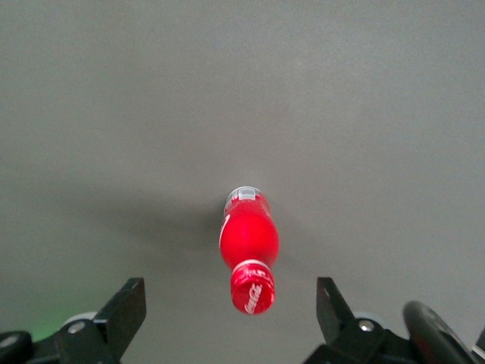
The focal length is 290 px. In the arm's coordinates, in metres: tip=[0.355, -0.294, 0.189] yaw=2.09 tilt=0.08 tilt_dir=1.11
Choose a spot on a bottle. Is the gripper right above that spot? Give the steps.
Bottle: pixel (249, 252)
Going straight down, the gripper lands at: (228, 247)
Offset right in the image ≈ 0.014 m
Offset up in the image ≈ 0.000 m
Image right, in the arm's axes = (cos(yaw), sin(yaw)) = (cos(2.09), sin(2.09)) = (-0.496, 0.868)
Image up, in the arm's axes = (-sin(yaw), cos(yaw)) = (-0.868, -0.496)
Move = offset right × image right + offset up × image up = 0.014 × (-0.496, 0.868) + 0.000 × (-0.868, -0.496) = (-0.007, 0.012) m
Goal = tip + move = (0.355, -0.294) + (-0.007, 0.012) = (0.348, -0.282) m
Distance to move = √((-0.007)² + 0.012²) = 0.014 m
Lined up (within 0.02 m)? 0.014 < 0.02, so yes
